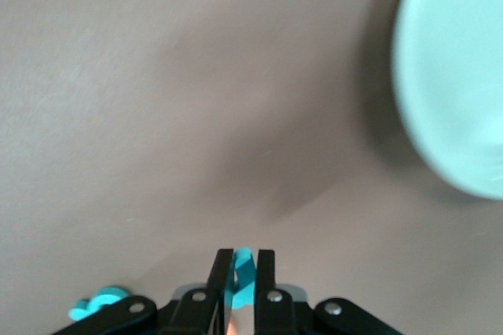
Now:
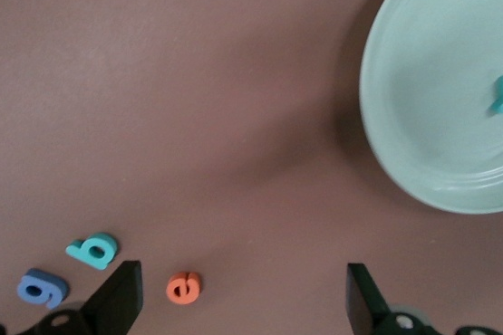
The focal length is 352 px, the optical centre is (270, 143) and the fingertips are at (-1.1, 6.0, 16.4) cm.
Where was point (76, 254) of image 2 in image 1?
[82, 317]
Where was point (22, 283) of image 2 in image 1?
out of view
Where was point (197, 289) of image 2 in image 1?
[234, 332]
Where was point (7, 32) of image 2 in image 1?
out of view
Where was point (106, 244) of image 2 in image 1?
[118, 300]
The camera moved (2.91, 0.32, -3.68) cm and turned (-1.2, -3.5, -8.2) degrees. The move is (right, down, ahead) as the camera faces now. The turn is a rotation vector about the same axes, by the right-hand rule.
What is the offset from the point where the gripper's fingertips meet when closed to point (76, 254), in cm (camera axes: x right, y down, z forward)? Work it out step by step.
Match in image 1: (82, 317)
Lens distortion: small
With the camera's turn undone = (82, 317) rotated by (1.2, 3.5, 8.2) degrees = (89, 277)
Disparity in y = 277 − 254 = 23 px
Pixels from centre = 277 − 143 = 134 px
Depth = (focal length × move down − pixels from centre × move ahead) / disparity = (352 × 0.32 − 134 × (-3.68)) / 23 = (112.64 − (-493.12)) / 23 = 605.76 / 23 = 26.3 cm
Right of the camera ≈ -14.7 cm
Down from the camera ≈ 8.4 cm
From the fingertips = (right, down, depth) − fingertips = (-14.7, 8.4, 26.3) − (-1.1, 6.0, 16.4) = (-13.6, 2.4, 9.9) cm
If I closed now, would that point be between the fingertips? no
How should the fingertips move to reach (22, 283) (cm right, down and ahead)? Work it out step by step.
Match in image 1: out of view, so can't triangulate
Depth by eye ≈ 26.4 cm
Right of the camera ≈ -18.9 cm
Down from the camera ≈ 10.7 cm
From the fingertips = (right, down, depth) − fingertips = (-18.9, 10.7, 26.4) − (-1.1, 6.0, 16.4) = (-17.8, 4.7, 10.0) cm
If I closed now, would that point be between the fingertips? no
